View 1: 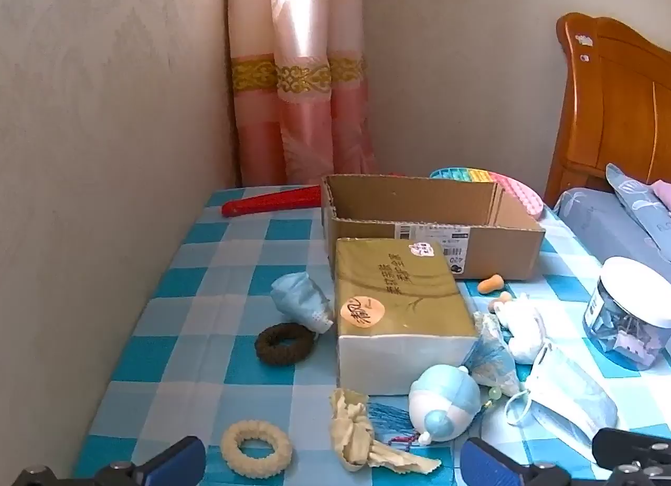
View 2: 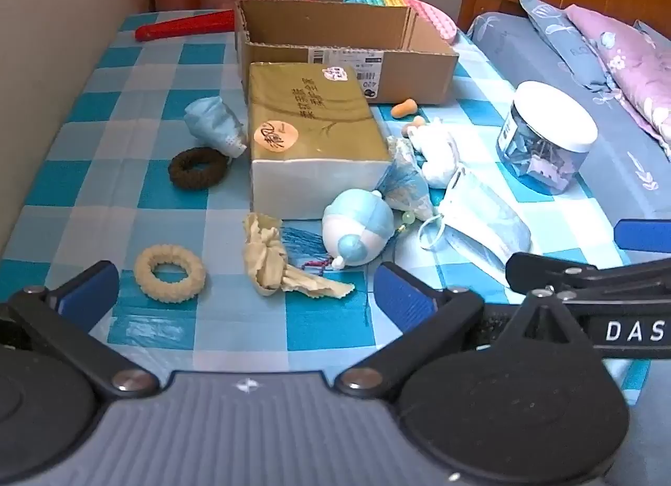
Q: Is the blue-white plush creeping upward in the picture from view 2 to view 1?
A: no
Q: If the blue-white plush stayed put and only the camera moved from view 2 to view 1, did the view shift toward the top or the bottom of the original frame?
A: the top
